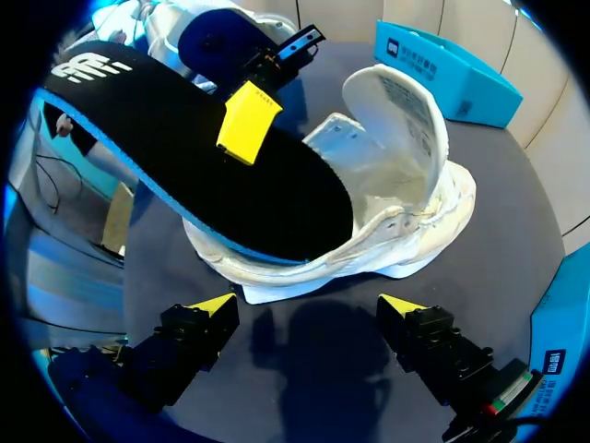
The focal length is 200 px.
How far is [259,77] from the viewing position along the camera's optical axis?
0.267ft

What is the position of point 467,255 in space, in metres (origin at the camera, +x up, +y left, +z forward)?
(-0.035, -0.201, 0.182)

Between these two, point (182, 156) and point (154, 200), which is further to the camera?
point (154, 200)

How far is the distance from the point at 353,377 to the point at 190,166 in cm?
21.4

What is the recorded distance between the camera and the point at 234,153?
0.252ft

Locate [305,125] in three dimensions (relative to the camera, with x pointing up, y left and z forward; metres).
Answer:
(0.161, 0.004, 0.277)

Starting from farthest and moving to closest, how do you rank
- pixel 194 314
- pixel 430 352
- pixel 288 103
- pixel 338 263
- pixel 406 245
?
pixel 288 103 → pixel 406 245 → pixel 338 263 → pixel 194 314 → pixel 430 352

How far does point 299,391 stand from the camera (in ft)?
0.475

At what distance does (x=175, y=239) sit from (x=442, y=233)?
1.008ft

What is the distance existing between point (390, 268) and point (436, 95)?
38.5 cm

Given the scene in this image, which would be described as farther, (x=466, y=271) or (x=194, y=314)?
(x=466, y=271)

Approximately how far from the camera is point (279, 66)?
10.8 cm

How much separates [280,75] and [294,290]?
184mm

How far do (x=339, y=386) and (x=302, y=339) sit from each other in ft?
0.217

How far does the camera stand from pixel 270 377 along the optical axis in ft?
0.501

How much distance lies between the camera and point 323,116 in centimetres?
28.3

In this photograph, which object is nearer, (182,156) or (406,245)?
(182,156)

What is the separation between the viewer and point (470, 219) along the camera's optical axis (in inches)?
7.81

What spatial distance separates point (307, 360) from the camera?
0.159m

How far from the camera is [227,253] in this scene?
10.3cm

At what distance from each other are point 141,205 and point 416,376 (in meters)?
0.470

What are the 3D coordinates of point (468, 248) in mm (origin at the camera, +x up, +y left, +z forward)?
(-27, -205, 184)

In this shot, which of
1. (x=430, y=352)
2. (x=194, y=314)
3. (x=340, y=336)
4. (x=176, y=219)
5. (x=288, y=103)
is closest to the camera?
(x=430, y=352)
